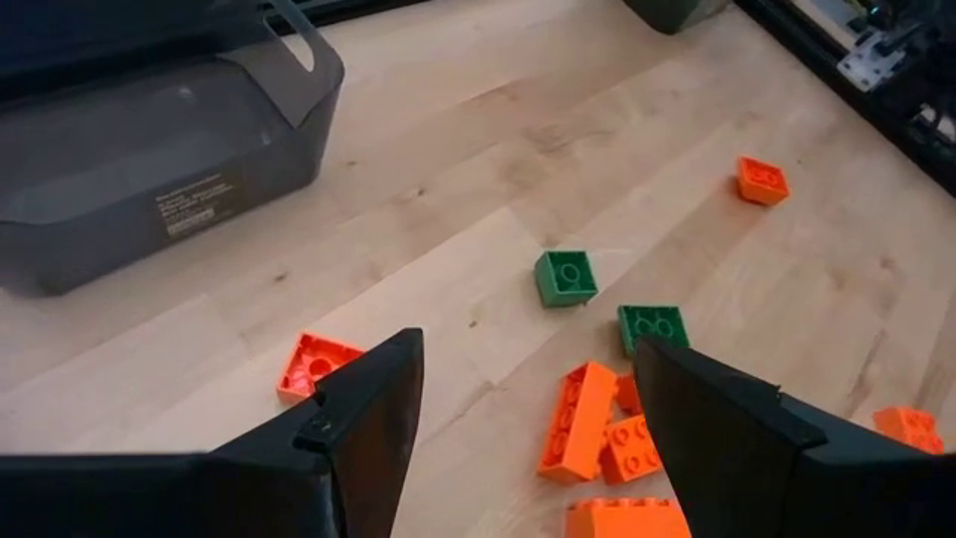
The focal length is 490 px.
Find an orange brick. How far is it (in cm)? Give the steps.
Pixel: (629, 455)
Edges: (616, 422), (635, 479)
Size in the image = sqrt((635 - 616)^2 + (479 - 422)^2) = 60 px
Physical size: about 3.3 cm
Distance = focal length * physical size / size in the image = 490 * 3.3 / 60 = 26.9 cm
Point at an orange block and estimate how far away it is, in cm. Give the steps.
Pixel: (583, 411)
Edges: (564, 483), (598, 364)
Size in the image = sqrt((598 - 564)^2 + (483 - 364)^2) = 124 px
Physical size: about 6.9 cm
Distance = focal length * physical size / size in the image = 490 * 6.9 / 124 = 27.3 cm
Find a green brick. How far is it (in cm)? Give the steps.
Pixel: (562, 268)
Edges: (536, 282), (591, 272)
Size in the image = sqrt((591 - 536)^2 + (282 - 272)^2) = 56 px
Physical size: about 3.9 cm
Distance = focal length * physical size / size in the image = 490 * 3.9 / 56 = 34.1 cm
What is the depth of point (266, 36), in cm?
30.9
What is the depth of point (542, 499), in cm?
27.3
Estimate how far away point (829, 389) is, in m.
0.38
